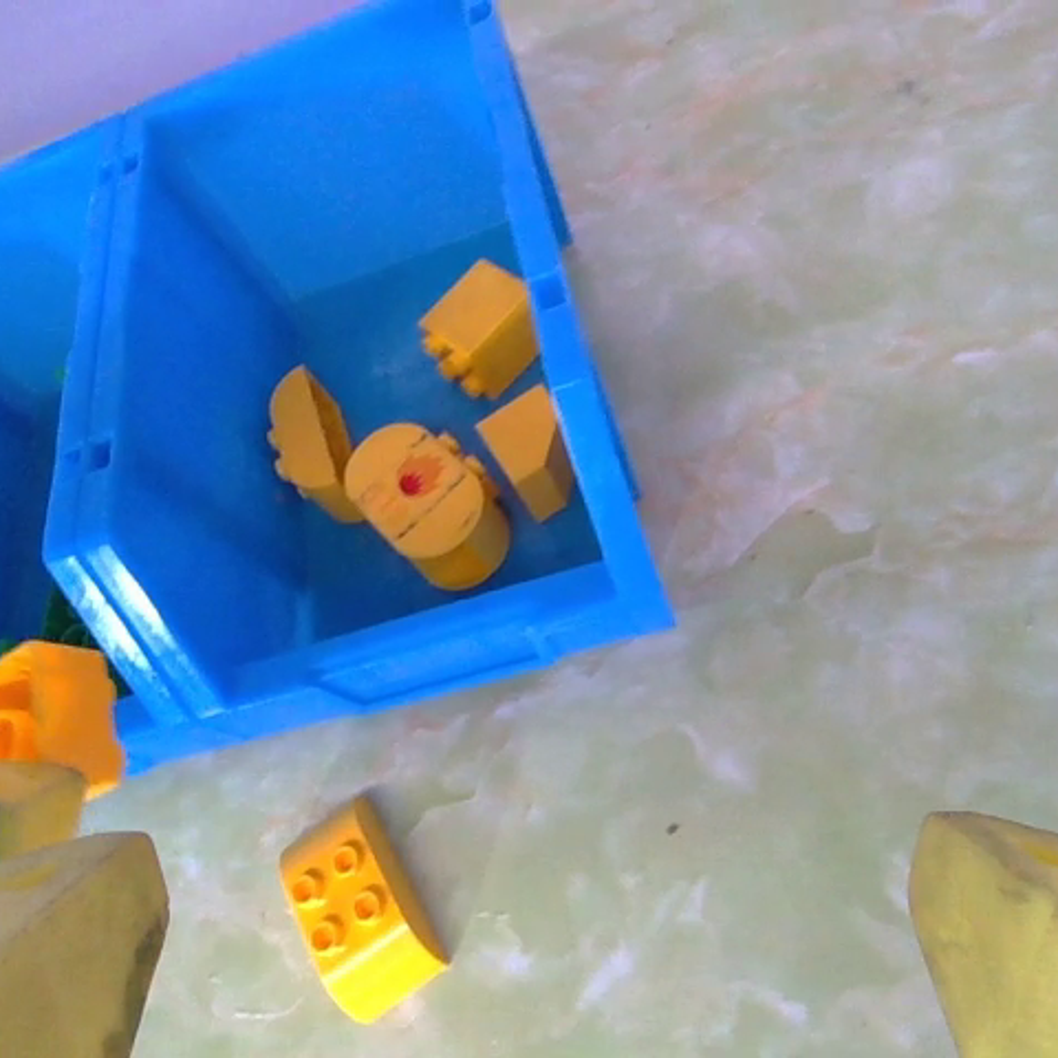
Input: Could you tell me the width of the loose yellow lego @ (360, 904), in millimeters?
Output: About 37 mm, judging by the image.
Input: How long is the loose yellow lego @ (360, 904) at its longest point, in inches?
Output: 2.4 in.
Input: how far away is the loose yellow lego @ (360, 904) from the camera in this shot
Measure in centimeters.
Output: It's about 26.4 cm away.
